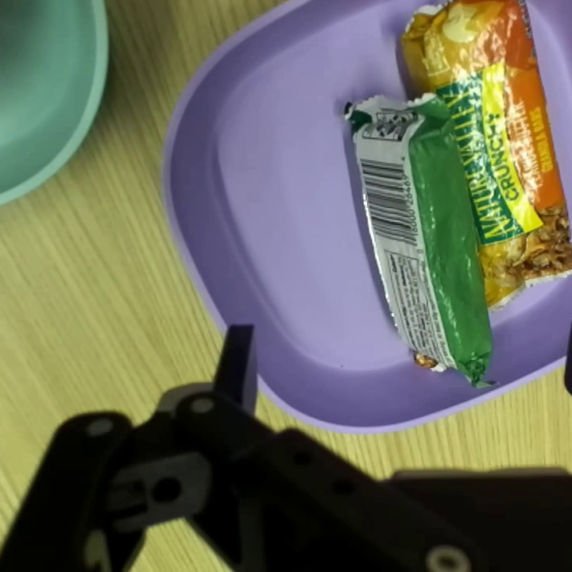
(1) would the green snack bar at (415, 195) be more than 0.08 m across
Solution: No.
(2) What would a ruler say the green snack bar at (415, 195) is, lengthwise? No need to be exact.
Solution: About 0.11 m.
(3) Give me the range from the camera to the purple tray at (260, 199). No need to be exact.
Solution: About 0.25 m.
